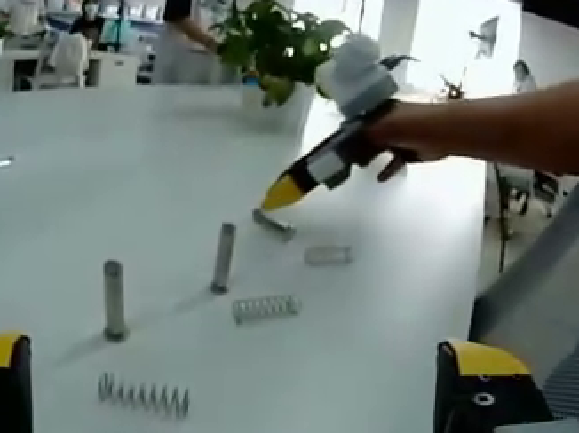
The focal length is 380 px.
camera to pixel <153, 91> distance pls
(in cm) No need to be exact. 121 centimetres.
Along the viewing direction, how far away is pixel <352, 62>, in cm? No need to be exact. 33 centimetres.
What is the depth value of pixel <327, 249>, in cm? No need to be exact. 40 centimetres.
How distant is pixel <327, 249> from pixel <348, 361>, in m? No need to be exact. 0.16 metres.
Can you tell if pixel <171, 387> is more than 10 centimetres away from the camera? Yes.
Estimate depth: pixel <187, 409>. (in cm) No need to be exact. 19 centimetres.
